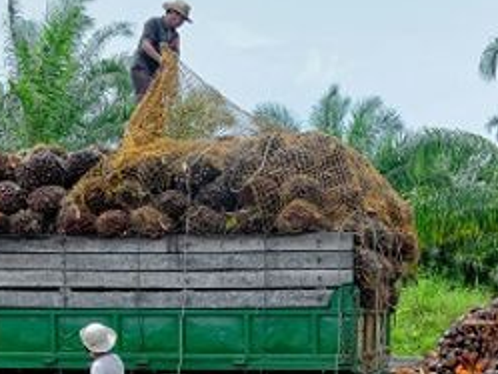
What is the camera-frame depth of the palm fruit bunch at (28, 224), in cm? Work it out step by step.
Opposite edges: (9, 223), (43, 223)
True size parallel to the image plane ≈ 29.6 cm
Apparent size = 43 - 9 = 34 px
Focal length ≈ 1170 px
Distance = focal length · true size / apparent size = 1170 · 29.6 / 34 = 1018.6 cm
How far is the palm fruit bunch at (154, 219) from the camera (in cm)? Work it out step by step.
Opposite edges: (130, 221), (172, 222)
True size parallel to the image plane ≈ 35.4 cm
Apparent size = √((172 - 130)² + (222 - 221)²) = 42 px
Distance = focal length · true size / apparent size = 1170 · 35.4 / 42 = 986.1 cm
